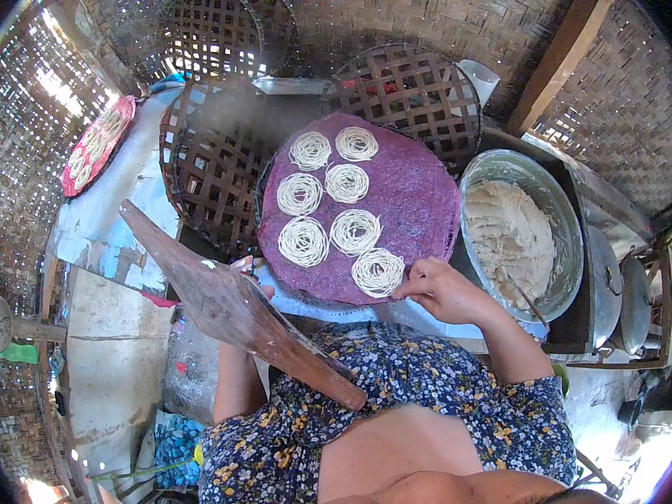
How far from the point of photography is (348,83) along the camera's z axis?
0.522 meters

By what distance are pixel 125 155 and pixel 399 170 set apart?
0.646 m

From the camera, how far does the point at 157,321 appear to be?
3.731 feet

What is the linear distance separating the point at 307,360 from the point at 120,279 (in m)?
0.421

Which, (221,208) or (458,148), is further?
(458,148)

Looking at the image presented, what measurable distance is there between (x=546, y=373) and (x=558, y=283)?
395 mm

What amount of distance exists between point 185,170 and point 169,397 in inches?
57.94

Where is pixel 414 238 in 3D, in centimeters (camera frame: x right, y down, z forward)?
(12.8, -2.2, 41.0)

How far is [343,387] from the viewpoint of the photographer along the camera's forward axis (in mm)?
219

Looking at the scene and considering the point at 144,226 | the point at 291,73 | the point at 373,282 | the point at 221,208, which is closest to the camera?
the point at 144,226

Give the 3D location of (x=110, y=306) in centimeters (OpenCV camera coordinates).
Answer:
(-96.4, 23.3, 76.9)

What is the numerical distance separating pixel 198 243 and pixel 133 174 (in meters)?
0.275

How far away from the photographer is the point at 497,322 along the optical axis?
273mm

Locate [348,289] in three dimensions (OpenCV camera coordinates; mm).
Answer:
(20, 57, 393)

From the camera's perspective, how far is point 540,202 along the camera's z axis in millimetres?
569

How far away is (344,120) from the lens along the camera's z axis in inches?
18.52

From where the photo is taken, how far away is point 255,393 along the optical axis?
34.5 centimetres

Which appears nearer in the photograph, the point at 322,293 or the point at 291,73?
the point at 322,293

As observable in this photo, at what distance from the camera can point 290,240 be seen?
41.2 centimetres

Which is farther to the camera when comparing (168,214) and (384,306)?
(384,306)

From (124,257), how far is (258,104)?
450mm

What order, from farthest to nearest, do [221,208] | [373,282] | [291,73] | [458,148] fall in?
1. [291,73]
2. [458,148]
3. [221,208]
4. [373,282]

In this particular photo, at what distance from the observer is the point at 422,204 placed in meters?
0.425
